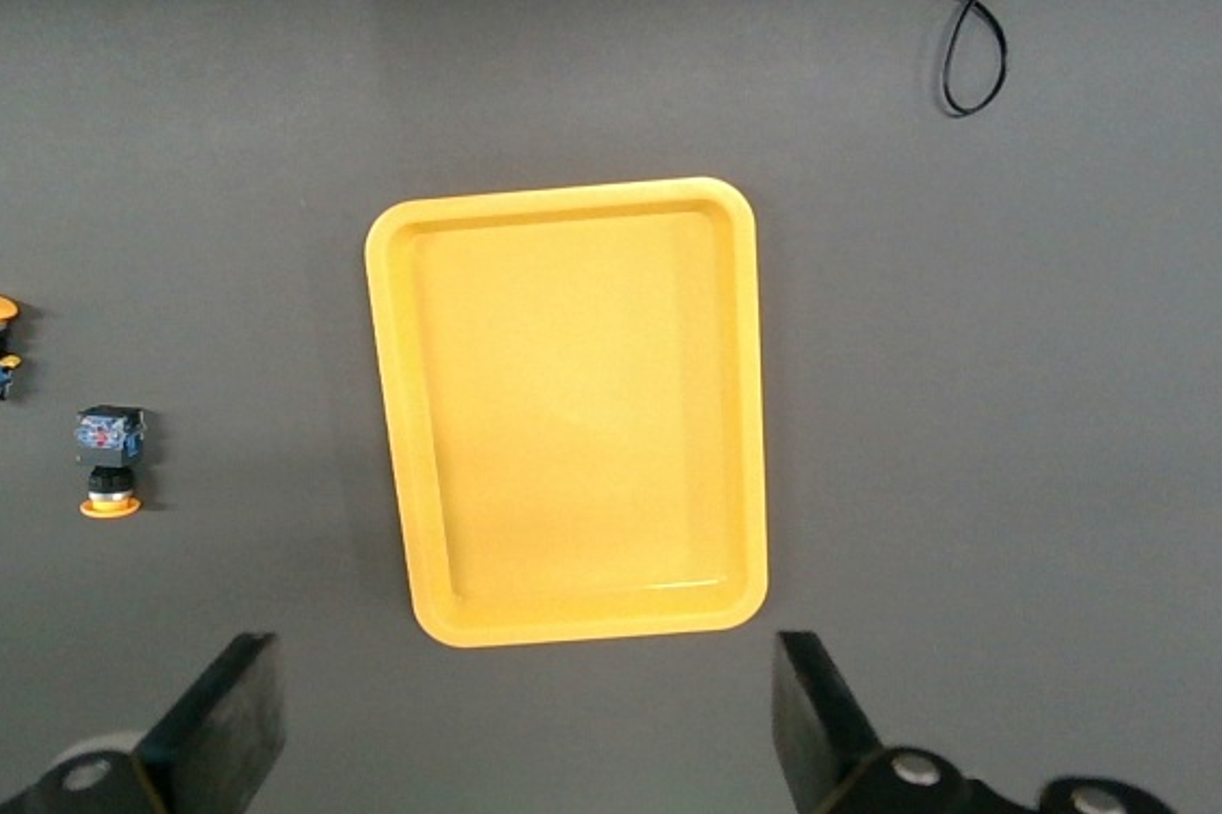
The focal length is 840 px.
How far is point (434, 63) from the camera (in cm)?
57.4
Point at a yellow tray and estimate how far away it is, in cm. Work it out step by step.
Pixel: (568, 332)
Edge pixels: (556, 190), (590, 637)
Size in pixels = √((590 − 556)² + (637 − 190)²) = 448 px
Real size ≈ 33.3 cm
Distance from the camera = focal length × real size / size in pixels = 840 × 33.3 / 448 = 62.4 cm
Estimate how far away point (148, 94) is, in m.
0.582
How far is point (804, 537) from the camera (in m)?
0.645
